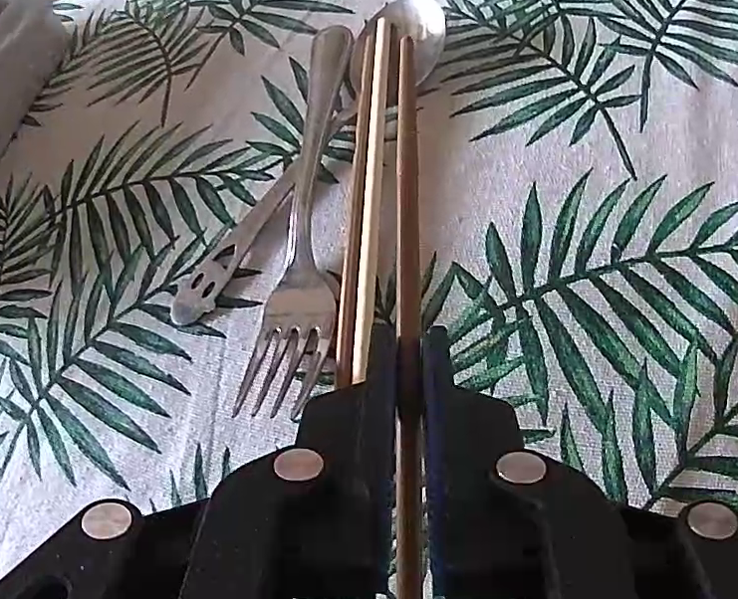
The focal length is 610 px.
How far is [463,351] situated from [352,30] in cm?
16.4

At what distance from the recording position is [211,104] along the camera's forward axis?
0.267 metres

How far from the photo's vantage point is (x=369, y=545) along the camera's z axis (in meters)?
0.075

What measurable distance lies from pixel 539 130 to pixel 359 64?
3.33 inches

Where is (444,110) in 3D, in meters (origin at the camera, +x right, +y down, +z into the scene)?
(0.030, -0.073, 0.231)

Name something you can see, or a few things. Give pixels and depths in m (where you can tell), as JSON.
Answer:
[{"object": "tablecloth", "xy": [710, 119], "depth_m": 0.199}, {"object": "chopstick", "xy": [408, 220]}]

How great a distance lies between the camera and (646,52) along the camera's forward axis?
220 millimetres

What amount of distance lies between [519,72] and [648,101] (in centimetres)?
5.5

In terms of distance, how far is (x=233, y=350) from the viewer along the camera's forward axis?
0.210 meters

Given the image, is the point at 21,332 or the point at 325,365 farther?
the point at 21,332

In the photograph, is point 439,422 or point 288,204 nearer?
point 439,422

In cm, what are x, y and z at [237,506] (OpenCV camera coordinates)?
(-1.7, 2.8, 7.7)

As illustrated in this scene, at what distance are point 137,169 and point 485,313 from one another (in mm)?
169

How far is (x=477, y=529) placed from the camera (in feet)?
0.254

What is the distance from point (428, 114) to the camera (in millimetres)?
232

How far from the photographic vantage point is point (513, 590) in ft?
0.239

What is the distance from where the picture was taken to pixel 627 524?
0.254 ft

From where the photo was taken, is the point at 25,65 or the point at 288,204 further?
the point at 25,65
